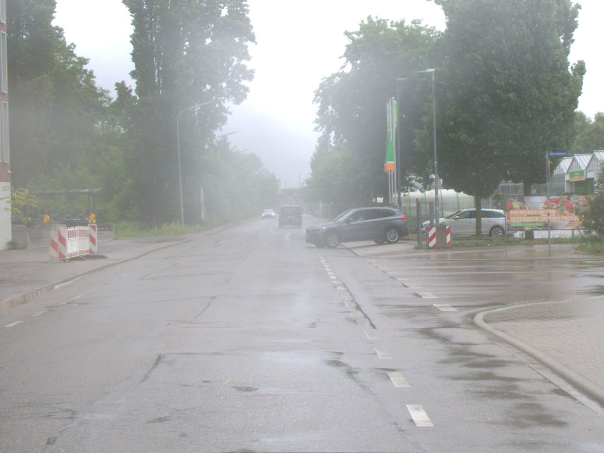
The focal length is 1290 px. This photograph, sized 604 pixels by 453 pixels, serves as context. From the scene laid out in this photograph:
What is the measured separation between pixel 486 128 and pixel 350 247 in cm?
939

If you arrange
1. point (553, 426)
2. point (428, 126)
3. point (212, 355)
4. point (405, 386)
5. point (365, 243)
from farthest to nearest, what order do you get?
point (428, 126) → point (365, 243) → point (212, 355) → point (405, 386) → point (553, 426)

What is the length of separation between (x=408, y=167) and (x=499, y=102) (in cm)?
2481

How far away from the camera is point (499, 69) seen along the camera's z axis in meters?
46.7

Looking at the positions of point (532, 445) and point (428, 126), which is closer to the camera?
point (532, 445)

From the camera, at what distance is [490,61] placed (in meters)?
46.7

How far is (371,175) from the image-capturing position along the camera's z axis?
76196 mm

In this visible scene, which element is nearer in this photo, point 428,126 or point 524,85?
point 524,85

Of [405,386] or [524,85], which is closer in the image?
[405,386]

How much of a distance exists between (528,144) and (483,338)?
104 feet

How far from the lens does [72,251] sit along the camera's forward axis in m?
40.4

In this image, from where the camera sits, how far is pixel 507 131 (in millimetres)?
46847

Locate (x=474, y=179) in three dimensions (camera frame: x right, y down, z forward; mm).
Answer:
(7939, -2171, 59487)

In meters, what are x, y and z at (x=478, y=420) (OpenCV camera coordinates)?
(1.33, 1.46, 9.80)

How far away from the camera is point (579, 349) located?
14427mm

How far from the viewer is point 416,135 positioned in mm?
72081

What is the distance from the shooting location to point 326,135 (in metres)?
72.7

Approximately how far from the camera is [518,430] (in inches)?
367

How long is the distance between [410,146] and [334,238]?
61.4ft

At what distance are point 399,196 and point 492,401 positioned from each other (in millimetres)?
58604

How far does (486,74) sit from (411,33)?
92.2 ft

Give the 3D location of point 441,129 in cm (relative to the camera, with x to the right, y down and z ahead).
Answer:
(649, -448, 6003)

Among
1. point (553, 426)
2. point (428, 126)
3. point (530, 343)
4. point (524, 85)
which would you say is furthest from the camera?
point (428, 126)
